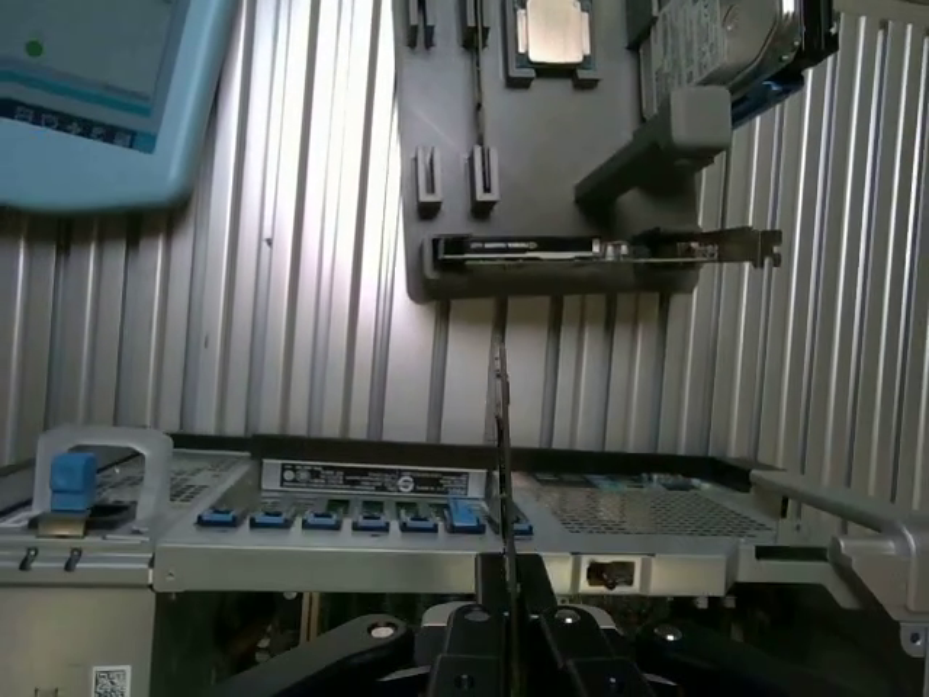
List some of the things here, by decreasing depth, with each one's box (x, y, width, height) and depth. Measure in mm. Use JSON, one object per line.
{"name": "gray plastic tray", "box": [393, 0, 305, 302], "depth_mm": 386}
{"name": "light blue tablet device", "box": [0, 0, 238, 212], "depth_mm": 322}
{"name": "silver hard drive", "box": [639, 0, 164, 119], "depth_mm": 287}

